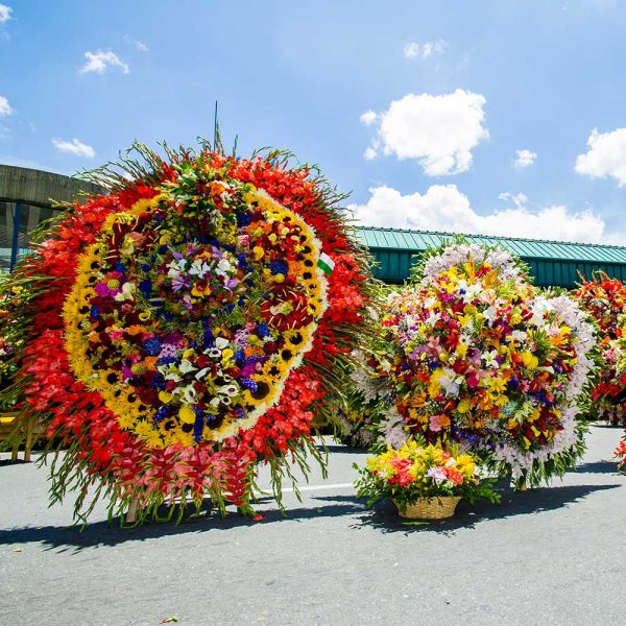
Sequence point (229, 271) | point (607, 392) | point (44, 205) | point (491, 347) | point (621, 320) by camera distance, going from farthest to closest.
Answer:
point (44, 205) > point (621, 320) > point (607, 392) > point (491, 347) > point (229, 271)

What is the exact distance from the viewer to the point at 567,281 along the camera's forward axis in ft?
112

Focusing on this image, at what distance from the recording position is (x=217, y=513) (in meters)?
6.38

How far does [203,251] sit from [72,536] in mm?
3230

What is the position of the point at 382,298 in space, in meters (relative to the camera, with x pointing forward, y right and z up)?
(6.86, 0.88, 0.18)

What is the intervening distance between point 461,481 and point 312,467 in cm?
450

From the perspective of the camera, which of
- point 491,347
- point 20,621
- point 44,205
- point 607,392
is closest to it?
point 20,621

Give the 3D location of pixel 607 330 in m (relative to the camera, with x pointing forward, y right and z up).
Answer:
(13.20, 7.21, -0.42)

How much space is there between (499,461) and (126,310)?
494 cm

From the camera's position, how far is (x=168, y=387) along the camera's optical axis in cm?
492

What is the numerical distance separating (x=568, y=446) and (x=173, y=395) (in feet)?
17.3

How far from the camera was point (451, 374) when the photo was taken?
6.61 metres

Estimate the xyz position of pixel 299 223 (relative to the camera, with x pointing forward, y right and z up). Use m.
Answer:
(5.56, -0.13, 0.92)

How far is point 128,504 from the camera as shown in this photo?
5.52 m

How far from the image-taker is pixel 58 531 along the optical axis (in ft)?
19.0

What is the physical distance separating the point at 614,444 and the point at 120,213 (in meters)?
13.0

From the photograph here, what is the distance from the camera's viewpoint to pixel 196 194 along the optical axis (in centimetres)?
509

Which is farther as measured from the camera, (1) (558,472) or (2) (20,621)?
(1) (558,472)

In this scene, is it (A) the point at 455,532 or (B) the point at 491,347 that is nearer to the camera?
(A) the point at 455,532

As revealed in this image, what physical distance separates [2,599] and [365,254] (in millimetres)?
4428

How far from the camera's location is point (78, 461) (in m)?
5.14

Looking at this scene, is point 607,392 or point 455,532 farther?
point 607,392

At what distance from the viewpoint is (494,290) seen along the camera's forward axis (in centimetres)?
696
